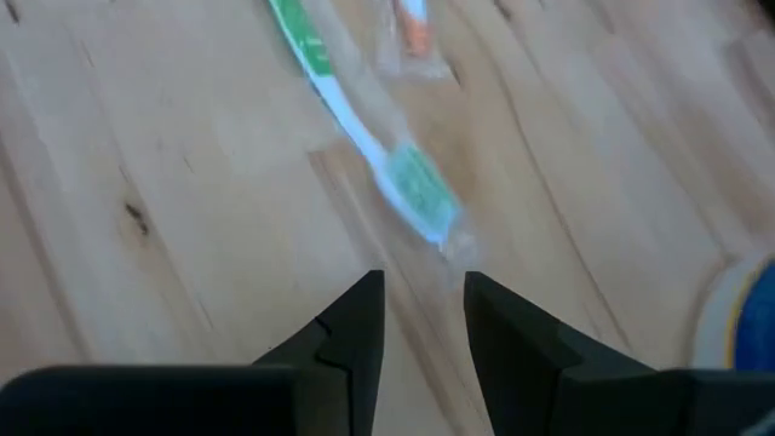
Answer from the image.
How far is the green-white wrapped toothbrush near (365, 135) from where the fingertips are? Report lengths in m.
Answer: 0.056 meters
